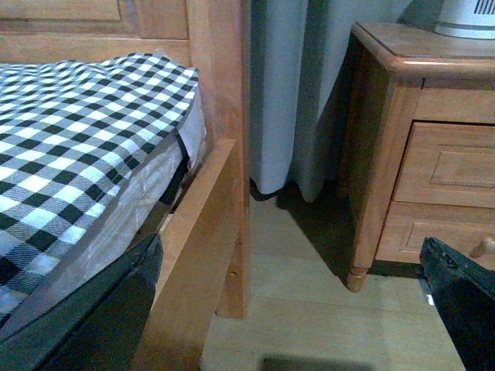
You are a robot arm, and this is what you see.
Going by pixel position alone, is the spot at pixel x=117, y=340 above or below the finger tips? Below.
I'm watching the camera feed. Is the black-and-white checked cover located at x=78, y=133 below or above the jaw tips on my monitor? Above.
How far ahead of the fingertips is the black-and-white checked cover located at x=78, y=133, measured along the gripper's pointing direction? Around 14.0 cm.
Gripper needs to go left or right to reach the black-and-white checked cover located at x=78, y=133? Left.
